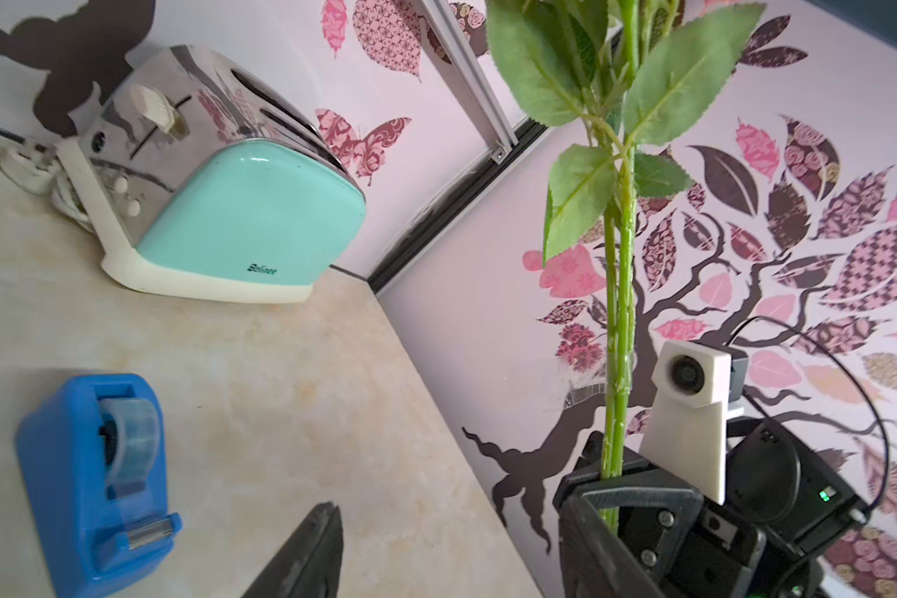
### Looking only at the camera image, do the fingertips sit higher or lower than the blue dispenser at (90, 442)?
Lower.

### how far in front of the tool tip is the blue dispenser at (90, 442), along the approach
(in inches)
4.6 in.

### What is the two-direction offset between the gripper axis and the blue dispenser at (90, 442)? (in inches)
Left 8.4 in, down 3.7 in.

